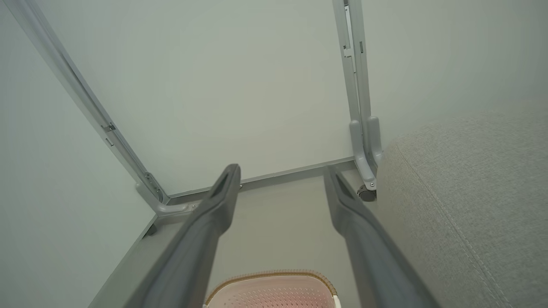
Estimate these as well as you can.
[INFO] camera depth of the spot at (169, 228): 38 inches.
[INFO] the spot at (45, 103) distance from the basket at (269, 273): 33 inches.
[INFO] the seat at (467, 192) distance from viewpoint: 11 inches.
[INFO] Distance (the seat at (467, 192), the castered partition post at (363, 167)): 21 inches.
